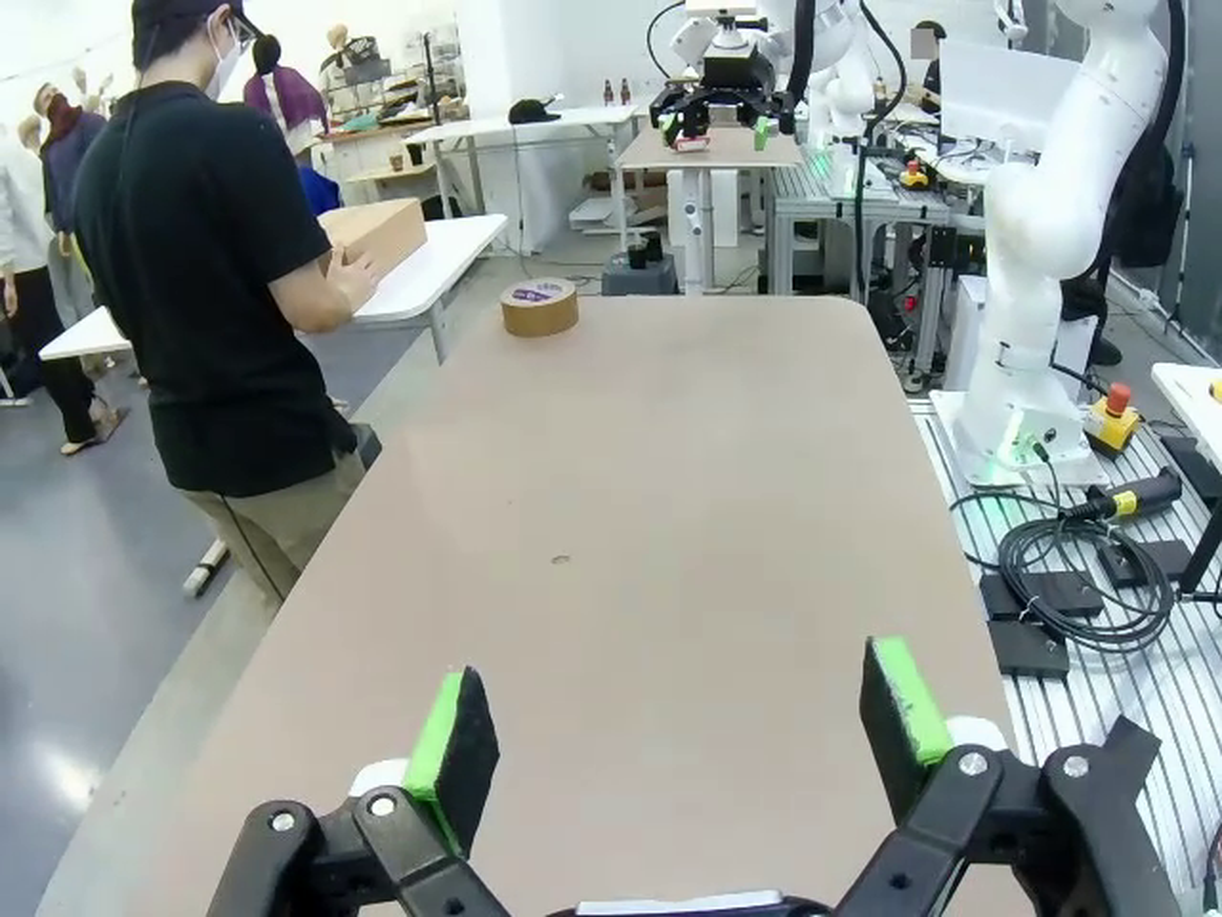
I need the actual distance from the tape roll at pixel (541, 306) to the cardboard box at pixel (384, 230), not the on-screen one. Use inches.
approximately 22.3 in
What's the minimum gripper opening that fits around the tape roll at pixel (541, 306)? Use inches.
approximately 4.2 in
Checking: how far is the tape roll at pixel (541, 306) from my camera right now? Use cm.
approximately 95.2 cm
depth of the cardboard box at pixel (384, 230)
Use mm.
approximately 1305 mm
